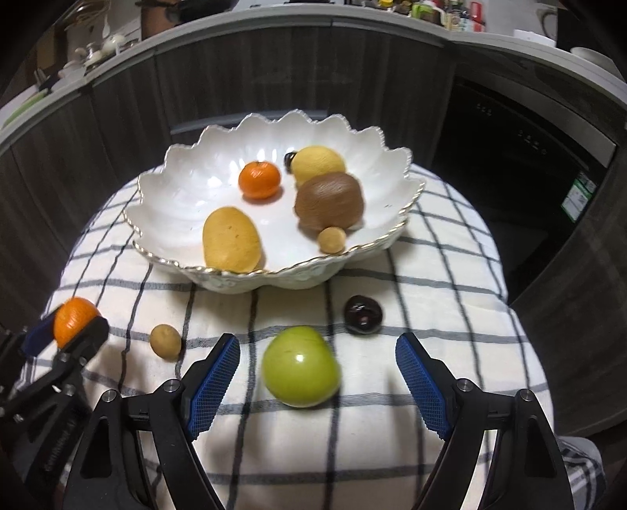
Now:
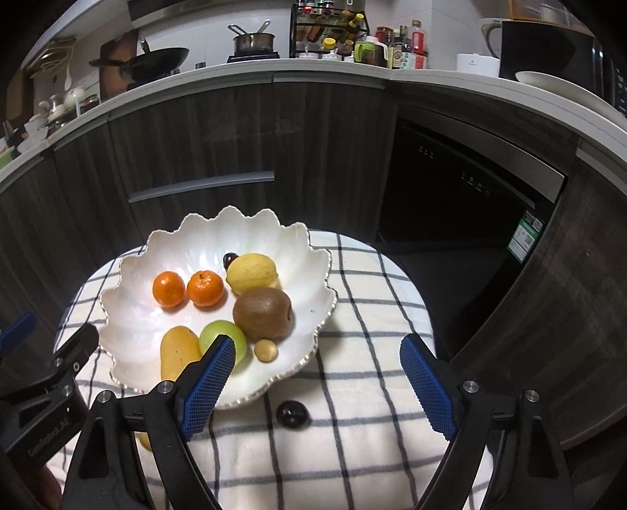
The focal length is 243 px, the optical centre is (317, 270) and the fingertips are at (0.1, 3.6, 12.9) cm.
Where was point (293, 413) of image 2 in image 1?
[367, 308]
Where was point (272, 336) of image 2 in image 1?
[340, 224]
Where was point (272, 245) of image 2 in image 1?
[342, 143]
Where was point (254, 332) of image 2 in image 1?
[319, 218]
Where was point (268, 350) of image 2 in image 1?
[335, 240]
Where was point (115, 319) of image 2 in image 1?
[151, 202]
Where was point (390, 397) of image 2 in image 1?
[466, 313]
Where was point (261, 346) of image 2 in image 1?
[326, 235]
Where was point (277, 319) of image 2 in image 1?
[347, 205]
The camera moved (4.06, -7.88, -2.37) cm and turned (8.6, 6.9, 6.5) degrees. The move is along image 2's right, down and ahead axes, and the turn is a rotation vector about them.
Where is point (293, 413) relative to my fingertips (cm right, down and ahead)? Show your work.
Same point in image 1: (367, 308)
Lens distortion: too large to triangulate
Estimated depth: about 18.7 cm
Right of the camera: about -2.1 cm
Down from the camera: about 12.6 cm
From the fingertips = (right, down, depth) - fingertips = (-2.1, 12.6, 18.7) - (0.1, 3.6, 12.9) = (-2.2, 9.0, 5.8) cm
Between the fingers? no
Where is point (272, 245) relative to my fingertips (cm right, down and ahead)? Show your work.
Same point in image 1: (342, 143)
Lens distortion: too large to triangulate
Estimated depth: about 33.3 cm
Right of the camera: about -6.3 cm
Down from the camera: about -3.5 cm
From the fingertips = (right, down, depth) - fingertips = (-6.3, -3.5, 33.3) - (0.1, 3.6, 12.9) = (-6.4, -7.1, 20.4) cm
Between the fingers? no
